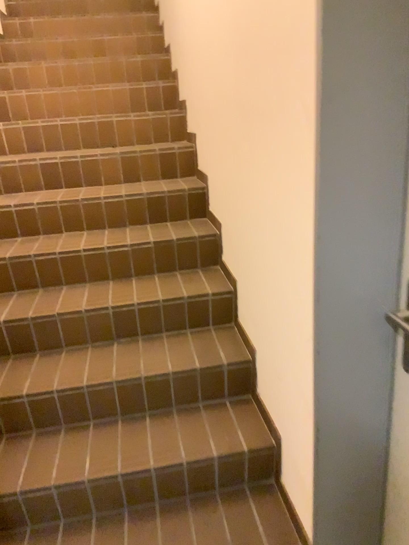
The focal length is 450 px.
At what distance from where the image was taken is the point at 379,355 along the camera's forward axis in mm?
1054

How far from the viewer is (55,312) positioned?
186 centimetres

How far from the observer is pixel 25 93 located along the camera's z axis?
283 centimetres

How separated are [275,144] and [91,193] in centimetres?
141

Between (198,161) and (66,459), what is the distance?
1604 millimetres

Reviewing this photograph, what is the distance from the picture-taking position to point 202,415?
1726 millimetres

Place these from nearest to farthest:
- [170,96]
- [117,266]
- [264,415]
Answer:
[264,415] → [117,266] → [170,96]

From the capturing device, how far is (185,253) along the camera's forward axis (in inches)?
84.4

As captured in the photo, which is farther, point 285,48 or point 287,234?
point 287,234

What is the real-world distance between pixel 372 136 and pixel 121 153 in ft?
6.27

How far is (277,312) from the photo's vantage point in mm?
1384

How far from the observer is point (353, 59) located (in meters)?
0.85

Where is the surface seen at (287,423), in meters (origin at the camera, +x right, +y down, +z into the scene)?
(0.27, 0.50, 1.44)

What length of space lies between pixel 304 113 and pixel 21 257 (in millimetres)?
1490

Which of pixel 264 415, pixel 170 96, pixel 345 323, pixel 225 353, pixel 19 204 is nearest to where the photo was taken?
pixel 345 323

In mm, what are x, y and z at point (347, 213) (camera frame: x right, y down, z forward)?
(298, -111, 939)

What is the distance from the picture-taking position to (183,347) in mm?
1889

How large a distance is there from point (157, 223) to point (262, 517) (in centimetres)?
140

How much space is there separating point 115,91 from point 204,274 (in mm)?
1579

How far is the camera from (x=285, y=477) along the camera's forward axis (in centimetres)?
150

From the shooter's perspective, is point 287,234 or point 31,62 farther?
point 31,62

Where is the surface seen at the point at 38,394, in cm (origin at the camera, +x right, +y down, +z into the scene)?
(-60, 46, 163)
